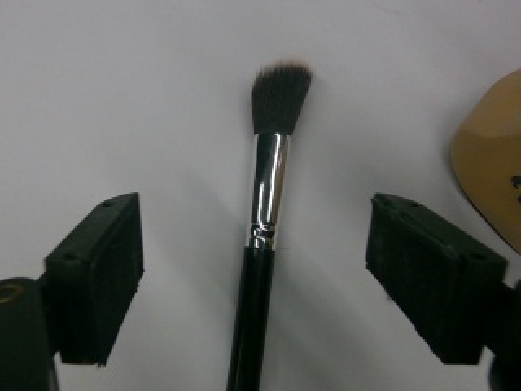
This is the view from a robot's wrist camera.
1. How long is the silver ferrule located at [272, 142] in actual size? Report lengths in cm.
4 cm
